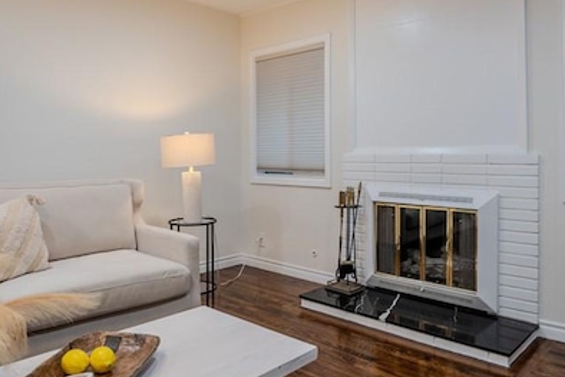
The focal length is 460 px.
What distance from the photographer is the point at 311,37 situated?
3840 millimetres

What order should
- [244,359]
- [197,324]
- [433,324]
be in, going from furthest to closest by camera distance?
[433,324], [197,324], [244,359]

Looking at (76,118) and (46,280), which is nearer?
(46,280)

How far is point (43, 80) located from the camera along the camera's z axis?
10.4 ft

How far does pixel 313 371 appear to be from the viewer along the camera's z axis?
243 cm

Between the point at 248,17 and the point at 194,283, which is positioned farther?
the point at 248,17

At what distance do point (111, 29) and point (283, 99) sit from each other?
156 centimetres

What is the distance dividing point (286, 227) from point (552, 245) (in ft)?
6.95

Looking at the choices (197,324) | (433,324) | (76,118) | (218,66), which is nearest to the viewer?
(197,324)

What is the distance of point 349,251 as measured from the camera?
362 centimetres

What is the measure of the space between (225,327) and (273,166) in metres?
2.61

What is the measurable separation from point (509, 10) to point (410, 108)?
0.88m

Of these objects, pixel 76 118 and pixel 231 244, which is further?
pixel 231 244

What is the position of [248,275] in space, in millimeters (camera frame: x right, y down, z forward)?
(-297, 766, 4165)

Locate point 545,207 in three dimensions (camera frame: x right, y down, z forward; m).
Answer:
(1.57, 0.11, 2.75)

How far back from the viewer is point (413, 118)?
329 cm

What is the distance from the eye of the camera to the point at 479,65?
295 centimetres

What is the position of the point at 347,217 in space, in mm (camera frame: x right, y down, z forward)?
(509, 215, 3603)

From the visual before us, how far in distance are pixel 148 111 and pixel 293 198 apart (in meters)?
1.44

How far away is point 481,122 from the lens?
2984 millimetres

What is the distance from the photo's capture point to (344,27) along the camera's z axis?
362 centimetres

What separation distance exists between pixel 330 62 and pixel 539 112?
163cm

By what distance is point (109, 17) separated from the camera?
3.47 meters
